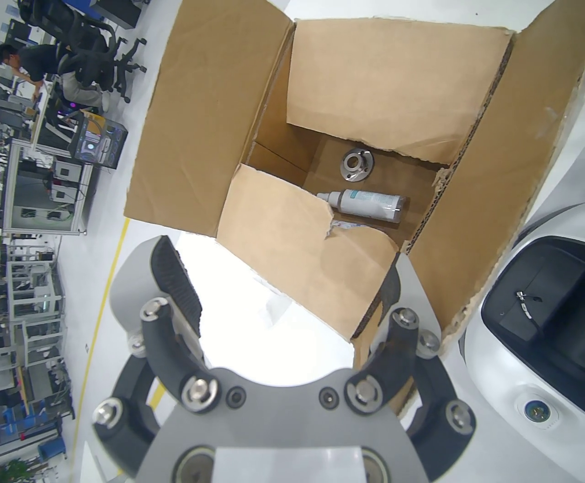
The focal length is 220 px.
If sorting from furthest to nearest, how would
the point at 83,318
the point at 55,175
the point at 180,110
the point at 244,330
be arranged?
the point at 83,318 > the point at 55,175 > the point at 244,330 > the point at 180,110

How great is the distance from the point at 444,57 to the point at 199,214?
31.3 cm

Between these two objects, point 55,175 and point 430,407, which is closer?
point 430,407

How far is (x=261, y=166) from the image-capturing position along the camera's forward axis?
0.307 meters

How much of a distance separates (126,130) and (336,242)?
2.945 meters

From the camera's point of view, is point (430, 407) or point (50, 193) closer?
point (430, 407)

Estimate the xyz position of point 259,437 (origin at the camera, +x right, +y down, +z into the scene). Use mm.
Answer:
(-6, 48, 52)

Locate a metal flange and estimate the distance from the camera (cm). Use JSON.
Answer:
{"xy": [358, 165], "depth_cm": 34.1}

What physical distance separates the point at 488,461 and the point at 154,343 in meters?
1.122

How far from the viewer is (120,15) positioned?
2.220 metres

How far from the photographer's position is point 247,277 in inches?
19.92

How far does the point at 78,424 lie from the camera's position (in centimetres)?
334.1

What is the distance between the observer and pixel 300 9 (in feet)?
1.422

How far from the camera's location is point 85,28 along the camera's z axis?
1.722 metres

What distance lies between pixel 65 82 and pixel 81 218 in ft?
5.561

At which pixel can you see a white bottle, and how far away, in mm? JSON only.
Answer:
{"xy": [368, 204], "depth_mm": 322}

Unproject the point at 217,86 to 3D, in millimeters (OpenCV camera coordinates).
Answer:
(-73, -169, 229)

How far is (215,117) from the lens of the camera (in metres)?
0.244

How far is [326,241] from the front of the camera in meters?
0.224
